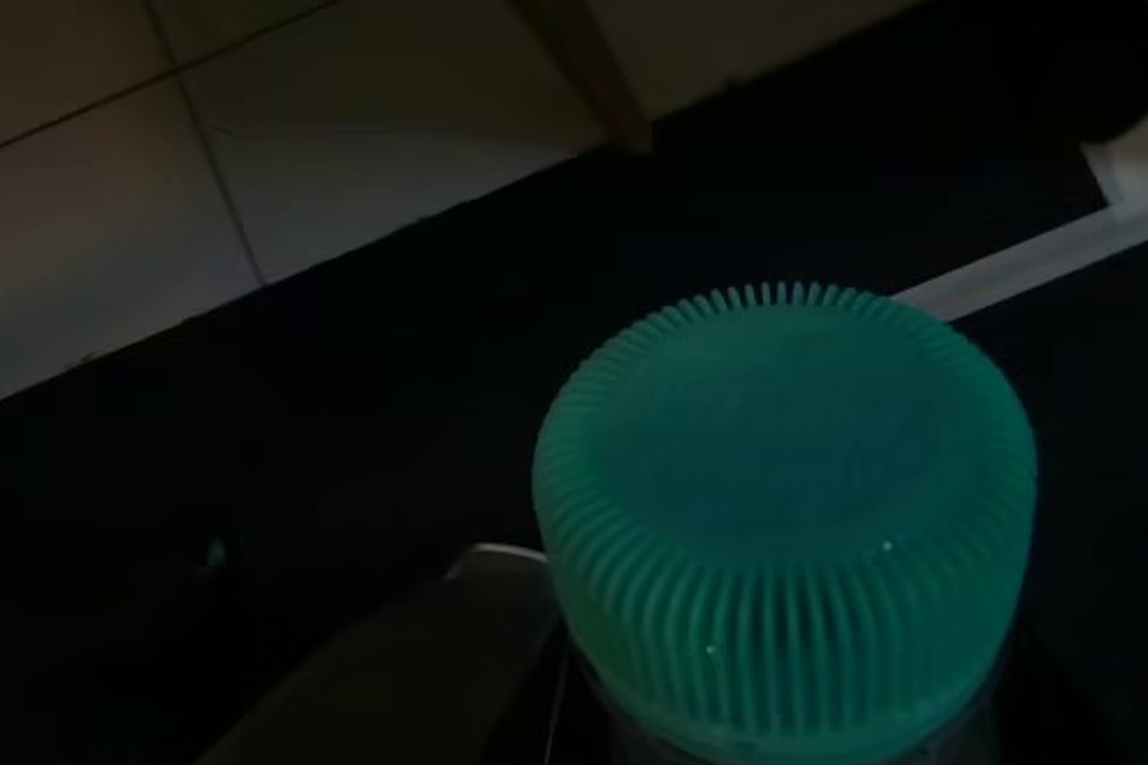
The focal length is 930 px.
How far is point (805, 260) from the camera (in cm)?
60.3
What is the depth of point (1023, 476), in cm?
7.1
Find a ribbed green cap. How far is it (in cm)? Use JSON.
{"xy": [782, 522], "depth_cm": 6.3}
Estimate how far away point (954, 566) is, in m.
0.064
